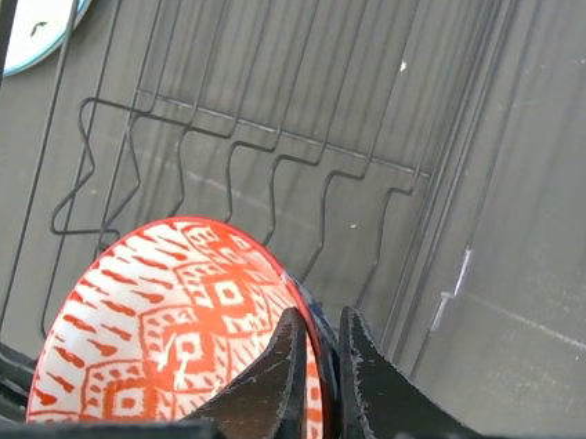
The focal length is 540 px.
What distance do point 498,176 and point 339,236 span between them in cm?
10.8

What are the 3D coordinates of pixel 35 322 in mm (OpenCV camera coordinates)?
(-198, 80, 432)

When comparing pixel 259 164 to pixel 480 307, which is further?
pixel 259 164

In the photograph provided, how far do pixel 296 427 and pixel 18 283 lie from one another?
42.0 centimetres

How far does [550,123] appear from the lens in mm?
317

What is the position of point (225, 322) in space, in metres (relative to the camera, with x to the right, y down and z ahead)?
(-0.021, 0.033, 0.176)

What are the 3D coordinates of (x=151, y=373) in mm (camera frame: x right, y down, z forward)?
(-46, 51, 180)

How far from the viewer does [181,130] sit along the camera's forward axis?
38.8cm

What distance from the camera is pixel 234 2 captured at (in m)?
0.377

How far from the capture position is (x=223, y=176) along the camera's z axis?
382mm

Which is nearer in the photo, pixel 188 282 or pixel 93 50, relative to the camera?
pixel 188 282

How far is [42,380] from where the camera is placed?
0.175 meters

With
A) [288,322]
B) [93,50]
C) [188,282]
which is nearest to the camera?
[288,322]

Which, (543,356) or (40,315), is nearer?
(543,356)

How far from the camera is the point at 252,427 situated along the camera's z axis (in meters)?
0.072

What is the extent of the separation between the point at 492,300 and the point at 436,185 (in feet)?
0.265

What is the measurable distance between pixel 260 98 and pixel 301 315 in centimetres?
26.3

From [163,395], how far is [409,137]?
0.229 meters

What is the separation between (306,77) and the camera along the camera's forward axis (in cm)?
36.3

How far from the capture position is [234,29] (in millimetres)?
378

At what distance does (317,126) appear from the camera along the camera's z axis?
1.185 feet

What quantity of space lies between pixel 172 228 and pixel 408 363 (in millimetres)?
231

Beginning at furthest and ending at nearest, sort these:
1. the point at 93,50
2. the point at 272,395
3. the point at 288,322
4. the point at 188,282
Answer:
the point at 93,50 → the point at 188,282 → the point at 288,322 → the point at 272,395
